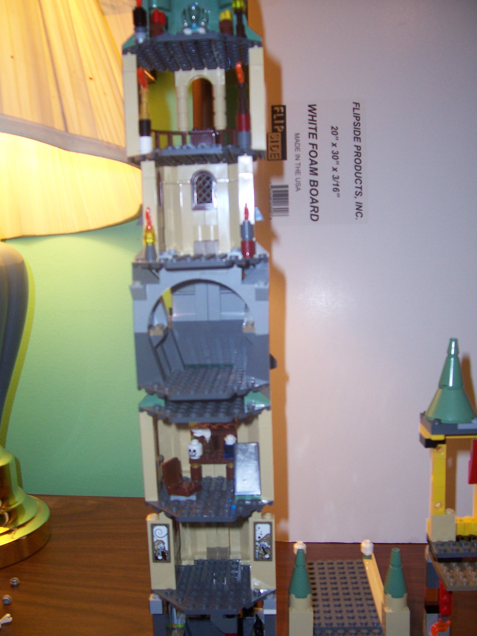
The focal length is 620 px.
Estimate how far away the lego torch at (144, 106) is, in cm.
35.5
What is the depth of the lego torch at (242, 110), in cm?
35.5
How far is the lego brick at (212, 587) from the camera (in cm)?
41.9
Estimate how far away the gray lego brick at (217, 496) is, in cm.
40.1
